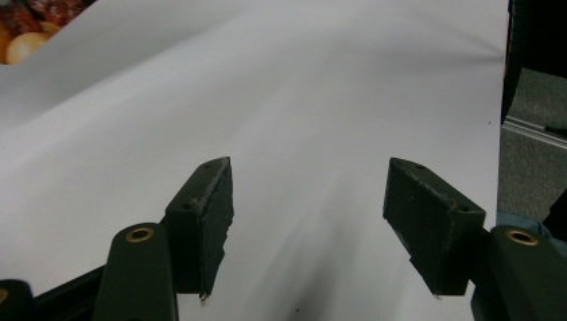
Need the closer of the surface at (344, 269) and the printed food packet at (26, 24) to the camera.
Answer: The surface at (344, 269)
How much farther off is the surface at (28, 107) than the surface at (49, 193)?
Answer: 1.6 inches
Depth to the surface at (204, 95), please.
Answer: 8.4 inches
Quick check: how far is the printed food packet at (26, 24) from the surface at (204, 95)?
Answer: 8.0 inches
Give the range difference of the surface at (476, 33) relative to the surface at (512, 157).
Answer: -29.2 inches
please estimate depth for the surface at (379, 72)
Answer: 9.4 inches
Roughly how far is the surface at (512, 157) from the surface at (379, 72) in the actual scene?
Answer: 42.5 inches
